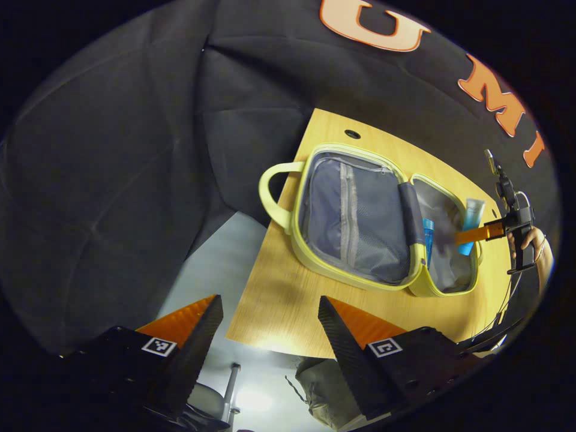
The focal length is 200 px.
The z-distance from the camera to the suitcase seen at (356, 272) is 9.8 inches.
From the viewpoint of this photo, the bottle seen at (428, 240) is 12.6 inches away.
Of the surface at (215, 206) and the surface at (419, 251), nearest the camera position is the surface at (419, 251).
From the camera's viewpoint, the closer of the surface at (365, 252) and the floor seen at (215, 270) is the surface at (365, 252).
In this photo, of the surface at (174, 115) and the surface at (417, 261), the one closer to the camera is the surface at (417, 261).
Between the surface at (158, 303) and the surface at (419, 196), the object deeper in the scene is the surface at (158, 303).
